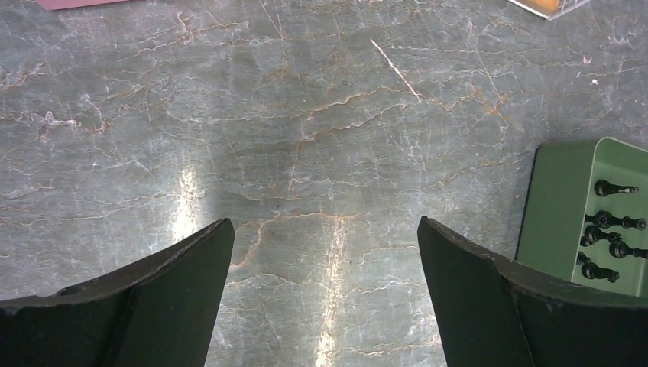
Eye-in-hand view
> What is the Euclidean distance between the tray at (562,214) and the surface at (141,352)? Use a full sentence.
The tray at (562,214) and the surface at (141,352) are 12.9 in apart.
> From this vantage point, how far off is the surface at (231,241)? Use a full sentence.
The camera sees the surface at (231,241) at a depth of 5.8 in.
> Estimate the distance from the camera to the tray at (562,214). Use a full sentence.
The image puts the tray at (562,214) at a depth of 11.4 in.
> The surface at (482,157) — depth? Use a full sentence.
The z-distance from the camera to the surface at (482,157) is 12.3 in.
